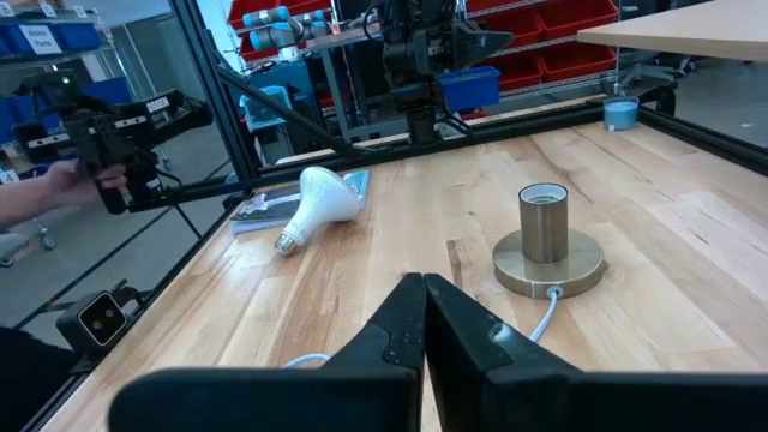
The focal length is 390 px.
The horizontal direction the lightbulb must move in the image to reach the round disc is right.
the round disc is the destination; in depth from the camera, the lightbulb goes closer
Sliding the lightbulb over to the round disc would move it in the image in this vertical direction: down.
